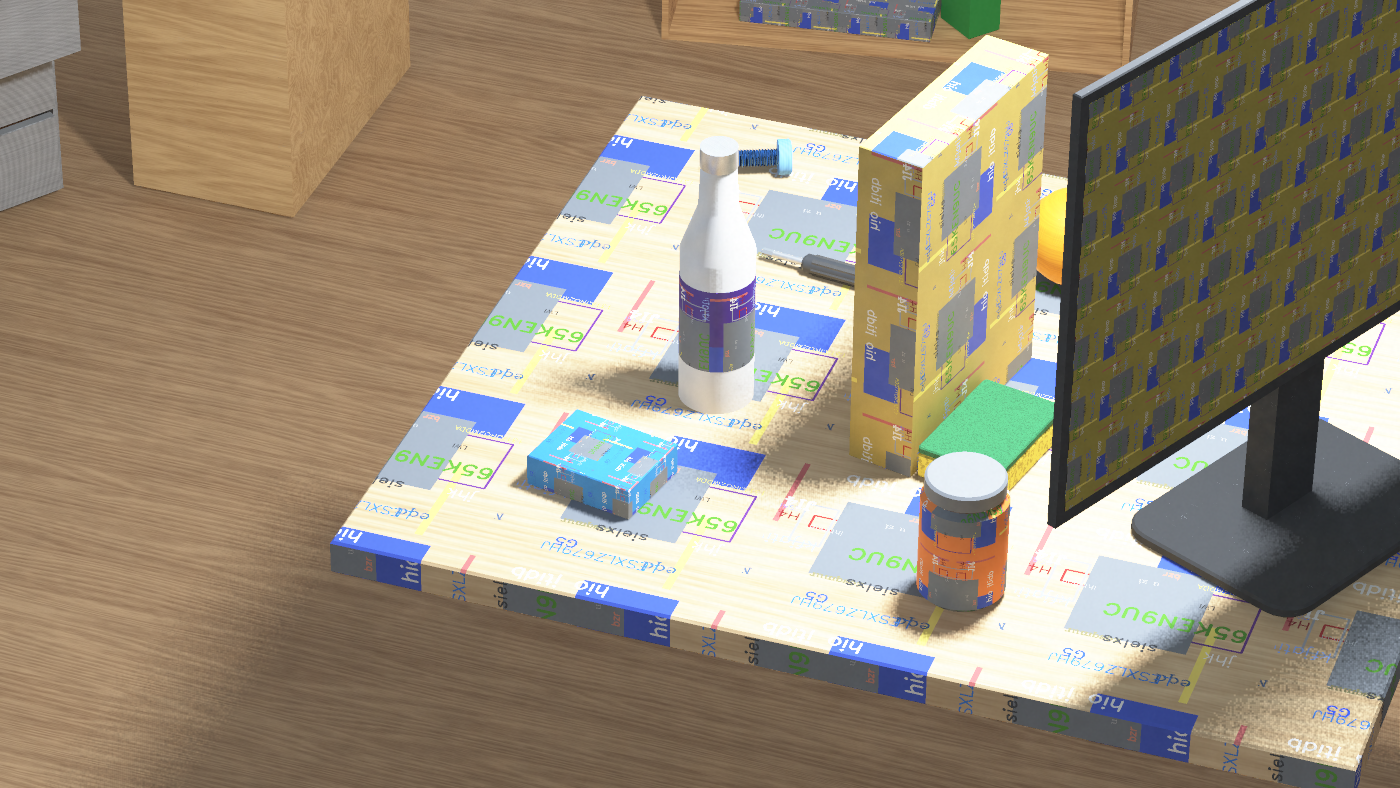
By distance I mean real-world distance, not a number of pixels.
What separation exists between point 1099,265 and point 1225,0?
2.46m

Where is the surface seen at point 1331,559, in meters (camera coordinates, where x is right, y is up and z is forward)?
(0.479, -0.125, 3.900)

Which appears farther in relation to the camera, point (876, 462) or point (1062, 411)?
point (876, 462)

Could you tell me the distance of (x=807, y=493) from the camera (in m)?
3.98

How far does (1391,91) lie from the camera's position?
3.79 meters

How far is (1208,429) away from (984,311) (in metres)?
0.28

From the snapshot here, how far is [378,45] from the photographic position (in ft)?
18.84

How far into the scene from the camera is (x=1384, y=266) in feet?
12.77

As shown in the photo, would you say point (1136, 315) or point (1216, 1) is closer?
point (1136, 315)

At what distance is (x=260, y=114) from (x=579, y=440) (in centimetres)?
162.5

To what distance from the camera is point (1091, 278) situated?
3.60m

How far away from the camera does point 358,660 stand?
495.8 centimetres

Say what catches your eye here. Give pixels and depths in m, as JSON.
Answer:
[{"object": "box", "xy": [602, 464], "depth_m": 3.963}, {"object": "monitor", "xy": [1235, 291], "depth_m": 3.746}]

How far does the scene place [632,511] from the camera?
3951mm

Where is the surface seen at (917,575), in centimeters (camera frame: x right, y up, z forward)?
(16.4, -13.6, 386.8)

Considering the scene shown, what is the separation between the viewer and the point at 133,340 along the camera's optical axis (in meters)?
5.40

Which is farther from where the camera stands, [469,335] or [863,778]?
[469,335]

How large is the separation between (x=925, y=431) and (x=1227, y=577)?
274 millimetres
